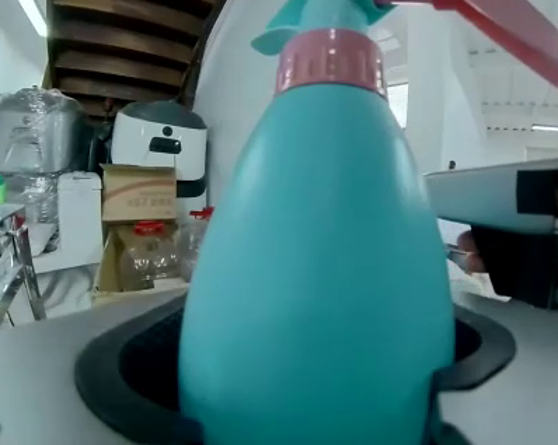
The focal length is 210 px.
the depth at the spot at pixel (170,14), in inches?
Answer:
Somewhere near 40.5 inches.
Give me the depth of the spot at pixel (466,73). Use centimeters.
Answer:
About 158.8 centimeters.
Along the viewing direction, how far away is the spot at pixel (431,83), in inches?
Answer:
About 34.2 inches from the camera.
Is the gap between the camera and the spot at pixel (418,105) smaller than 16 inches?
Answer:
No
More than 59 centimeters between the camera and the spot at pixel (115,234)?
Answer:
Yes
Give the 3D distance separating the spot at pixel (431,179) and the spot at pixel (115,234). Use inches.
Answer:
That's roughly 41.3 inches.
